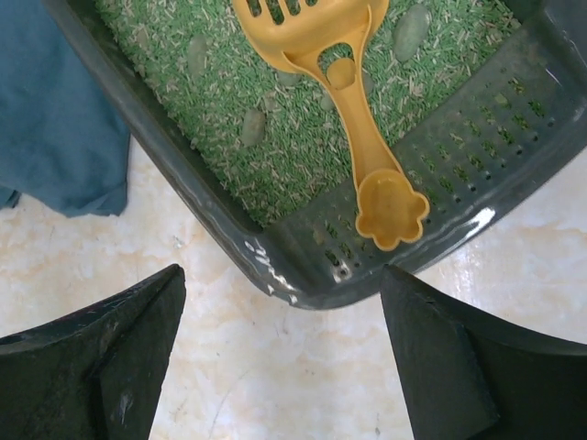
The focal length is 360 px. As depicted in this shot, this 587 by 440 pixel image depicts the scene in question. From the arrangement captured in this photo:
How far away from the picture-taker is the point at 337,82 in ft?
0.782

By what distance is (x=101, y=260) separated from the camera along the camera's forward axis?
35.7 cm

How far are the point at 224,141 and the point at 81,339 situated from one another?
22.3cm

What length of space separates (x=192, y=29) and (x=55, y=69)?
5.47 inches

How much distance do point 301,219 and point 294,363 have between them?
159 millimetres

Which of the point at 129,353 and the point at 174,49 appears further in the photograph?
the point at 174,49

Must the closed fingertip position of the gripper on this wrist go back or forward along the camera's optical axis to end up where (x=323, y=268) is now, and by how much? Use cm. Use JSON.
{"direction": "forward", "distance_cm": 7.7}

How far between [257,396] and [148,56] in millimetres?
312

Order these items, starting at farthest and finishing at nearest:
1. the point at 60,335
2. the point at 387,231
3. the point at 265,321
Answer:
the point at 265,321
the point at 387,231
the point at 60,335

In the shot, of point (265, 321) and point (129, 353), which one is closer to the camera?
point (129, 353)

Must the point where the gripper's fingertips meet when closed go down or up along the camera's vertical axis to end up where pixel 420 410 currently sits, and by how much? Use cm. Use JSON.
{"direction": "down", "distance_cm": 3.5}

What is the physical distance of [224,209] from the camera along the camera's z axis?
0.743ft

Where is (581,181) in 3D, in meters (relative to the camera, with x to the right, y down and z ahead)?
(0.205, -0.030, 0.254)

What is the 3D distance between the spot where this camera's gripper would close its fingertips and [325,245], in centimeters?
8.0

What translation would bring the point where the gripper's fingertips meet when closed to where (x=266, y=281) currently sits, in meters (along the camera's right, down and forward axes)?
(-0.013, 0.017, 0.079)

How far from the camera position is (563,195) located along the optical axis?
0.844 feet

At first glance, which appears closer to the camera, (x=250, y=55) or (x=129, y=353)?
(x=129, y=353)

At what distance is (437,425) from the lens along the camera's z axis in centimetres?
9.4

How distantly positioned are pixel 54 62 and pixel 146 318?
0.311 metres

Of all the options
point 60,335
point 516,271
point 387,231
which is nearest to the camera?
point 60,335

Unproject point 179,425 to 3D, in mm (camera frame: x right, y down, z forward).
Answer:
(-116, 207, 362)

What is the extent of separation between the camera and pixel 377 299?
0.299m

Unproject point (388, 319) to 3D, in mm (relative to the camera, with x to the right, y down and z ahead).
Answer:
(37, 37, 139)

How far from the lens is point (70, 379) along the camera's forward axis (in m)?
0.070

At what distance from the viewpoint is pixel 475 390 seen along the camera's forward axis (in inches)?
2.96

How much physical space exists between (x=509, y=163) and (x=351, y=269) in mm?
108

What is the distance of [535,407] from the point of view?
59 millimetres
